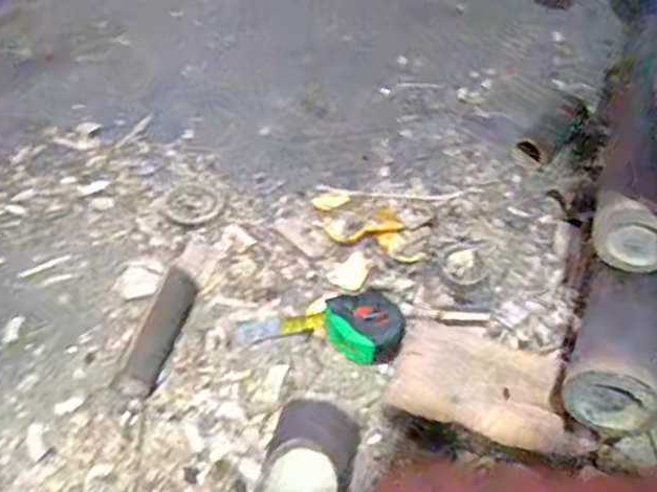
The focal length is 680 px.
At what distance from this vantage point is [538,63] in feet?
3.429

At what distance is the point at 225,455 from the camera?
2.109 ft

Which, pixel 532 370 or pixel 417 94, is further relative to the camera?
pixel 417 94

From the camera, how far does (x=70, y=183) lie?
86.7 cm

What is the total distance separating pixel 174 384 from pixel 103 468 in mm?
103

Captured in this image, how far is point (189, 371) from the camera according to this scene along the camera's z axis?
0.702 meters

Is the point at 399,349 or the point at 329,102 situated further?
the point at 329,102

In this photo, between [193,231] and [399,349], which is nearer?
[399,349]

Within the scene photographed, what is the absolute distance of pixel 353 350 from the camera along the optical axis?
0.719m

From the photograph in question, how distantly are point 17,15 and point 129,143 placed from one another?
0.345 m

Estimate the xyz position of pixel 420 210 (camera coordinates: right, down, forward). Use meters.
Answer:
(0.113, -0.043, 0.834)

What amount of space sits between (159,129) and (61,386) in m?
0.395

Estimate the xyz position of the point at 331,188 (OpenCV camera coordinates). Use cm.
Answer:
(0.4, -7.3, 87.9)

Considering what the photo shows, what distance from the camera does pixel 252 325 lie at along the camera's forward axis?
2.443ft

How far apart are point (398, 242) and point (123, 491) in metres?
0.395

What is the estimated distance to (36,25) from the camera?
1060 mm

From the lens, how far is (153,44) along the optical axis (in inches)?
42.74

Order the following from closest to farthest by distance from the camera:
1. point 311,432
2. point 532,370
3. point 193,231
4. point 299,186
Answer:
point 311,432
point 532,370
point 193,231
point 299,186

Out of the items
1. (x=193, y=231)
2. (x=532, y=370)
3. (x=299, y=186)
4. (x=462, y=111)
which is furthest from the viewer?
(x=462, y=111)

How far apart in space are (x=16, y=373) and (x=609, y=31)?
100.6 centimetres

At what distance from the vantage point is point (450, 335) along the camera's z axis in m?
0.695

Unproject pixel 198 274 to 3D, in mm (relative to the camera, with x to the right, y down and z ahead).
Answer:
(-146, 32, 772)

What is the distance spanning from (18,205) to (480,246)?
0.568 m
